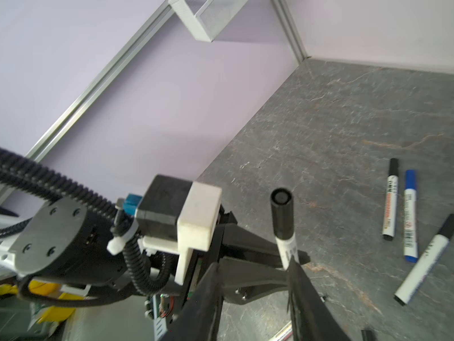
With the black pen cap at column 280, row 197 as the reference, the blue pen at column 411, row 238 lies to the right in the picture.
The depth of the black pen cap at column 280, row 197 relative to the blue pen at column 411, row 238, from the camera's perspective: closer.
